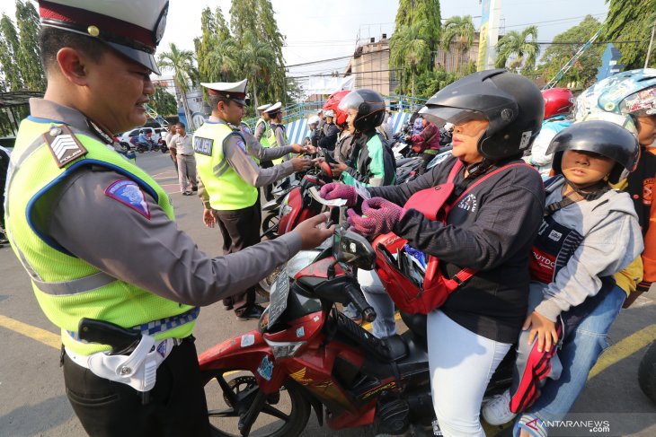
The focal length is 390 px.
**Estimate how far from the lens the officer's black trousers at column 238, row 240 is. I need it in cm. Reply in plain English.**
The officer's black trousers at column 238, row 240 has a depth from the camera of 277.9 centimetres.

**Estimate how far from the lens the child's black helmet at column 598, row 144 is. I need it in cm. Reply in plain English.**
The child's black helmet at column 598, row 144 has a depth from the camera of 140.8 centimetres.

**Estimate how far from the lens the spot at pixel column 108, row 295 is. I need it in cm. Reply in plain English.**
The spot at pixel column 108, row 295 has a depth from the camera of 101.0 centimetres.

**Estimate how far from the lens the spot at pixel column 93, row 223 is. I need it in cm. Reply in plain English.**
The spot at pixel column 93, row 223 has a depth from the camera of 89.1 centimetres.

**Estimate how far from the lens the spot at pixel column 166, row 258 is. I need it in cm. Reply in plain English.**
The spot at pixel column 166, row 258 has a depth from the camera of 94.6 centimetres.

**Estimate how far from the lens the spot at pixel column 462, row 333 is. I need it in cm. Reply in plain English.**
The spot at pixel column 462, row 333 has a depth from the camera of 144.2 centimetres.

